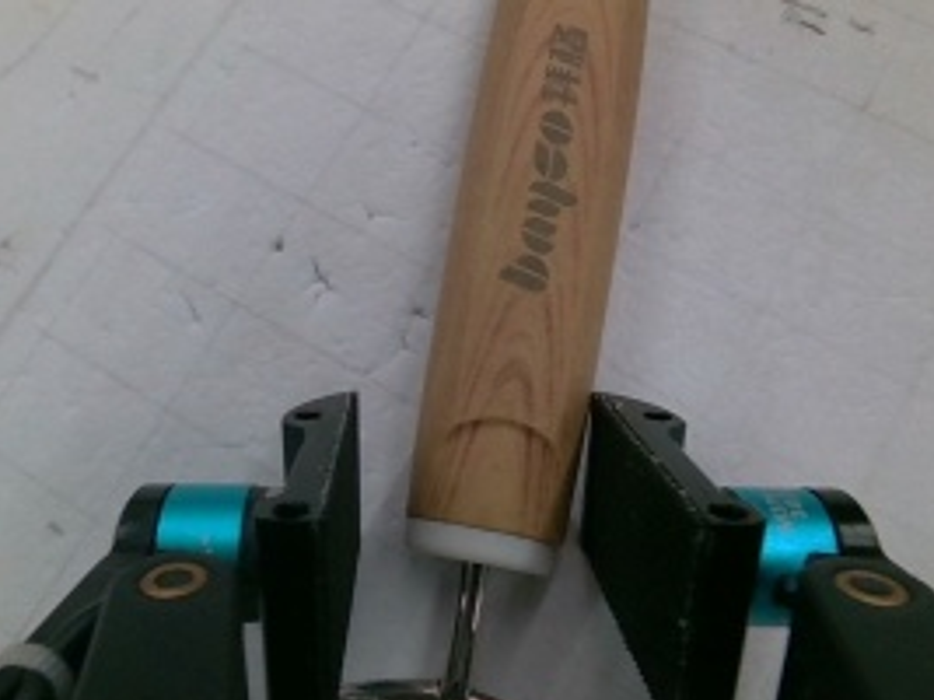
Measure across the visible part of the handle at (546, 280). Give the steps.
Actual span ≈ 2.4 cm
Edge pixels: (444, 262), (606, 291)
Span in the image = √((606 − 444)² + (291 − 262)²) = 165 px
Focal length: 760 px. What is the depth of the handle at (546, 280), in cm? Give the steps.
Depth = focal length × actual span ÷ span in the image = 760 × 2.4 ÷ 165 = 11.1 cm
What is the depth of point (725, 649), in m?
0.072
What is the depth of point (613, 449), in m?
0.087
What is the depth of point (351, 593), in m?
0.086
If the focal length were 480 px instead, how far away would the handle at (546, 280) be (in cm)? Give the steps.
Depth = focal length × actual span ÷ span in the image = 480 × 2.4 ÷ 165 = 7.0 cm
